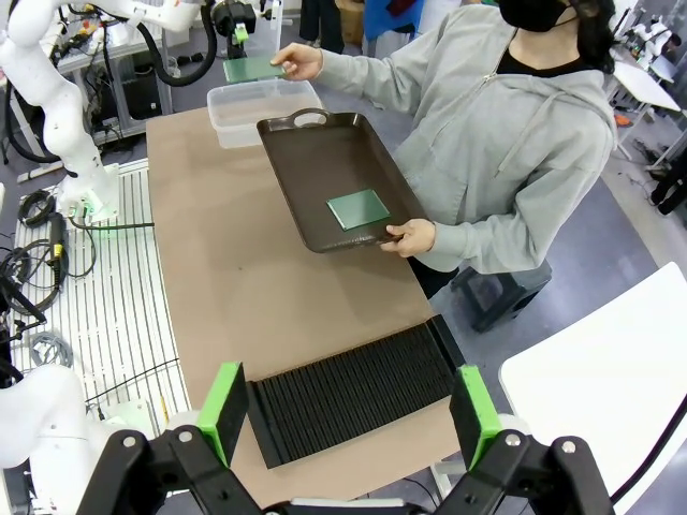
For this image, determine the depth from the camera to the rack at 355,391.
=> 0.772 m
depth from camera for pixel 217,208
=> 0.960 m
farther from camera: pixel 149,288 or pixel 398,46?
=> pixel 398,46
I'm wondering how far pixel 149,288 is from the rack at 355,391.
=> 0.621 m
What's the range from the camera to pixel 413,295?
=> 0.931 m
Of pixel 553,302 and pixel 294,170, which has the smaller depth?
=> pixel 294,170
